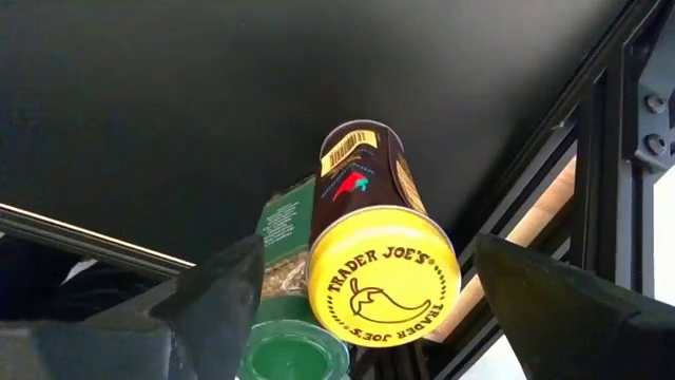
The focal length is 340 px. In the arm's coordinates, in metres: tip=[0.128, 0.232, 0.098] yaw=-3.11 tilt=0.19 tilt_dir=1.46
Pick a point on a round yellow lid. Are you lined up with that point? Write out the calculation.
Round yellow lid: at (374, 259)
Where the gripper would land: (375, 250)
Error right in the image ≈ -0.001 m
Error up in the image ≈ 0.004 m
Image right, in the arm's axes = (cos(yaw), sin(yaw)) = (cos(-3.11), sin(-3.11)) = (-1.000, -0.032)
Image up, in the arm's axes = (-sin(yaw), cos(yaw)) = (0.032, -1.000)
Move = error right * image right + error up * image up = -0.001 * (-1.000, -0.032) + 0.004 * (0.032, -1.000) = (0.001, -0.004) m
New position = tip + move = (0.128, 0.232) + (0.001, -0.004) = (0.129, 0.228) m
Length of the move = sqrt(0.001^2 + (-0.004)^2) = 0.004 m
Lined up (within 0.02 m)? 0.004 < 0.02, so yes
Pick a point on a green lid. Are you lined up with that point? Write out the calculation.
Green lid: at (296, 354)
Where the gripper would land: (375, 250)
Error right in the image ≈ -0.027 m
Error up in the image ≈ -0.045 m
Image right, in the arm's axes = (cos(yaw), sin(yaw)) = (cos(-3.11), sin(-3.11)) = (-1.000, -0.032)
Image up, in the arm's axes = (-sin(yaw), cos(yaw)) = (0.032, -1.000)
Move = error right * image right + error up * image up = -0.027 * (-1.000, -0.032) + (-0.045) * (0.032, -1.000) = (0.026, 0.046) m
New position = tip + move = (0.128, 0.232) + (0.026, 0.046) = (0.154, 0.278) m
Length of the move = sqrt(0.026^2 + 0.046^2) = 0.053 m
Lined up (within 0.02 m)? 0.053 >= 0.02, so no
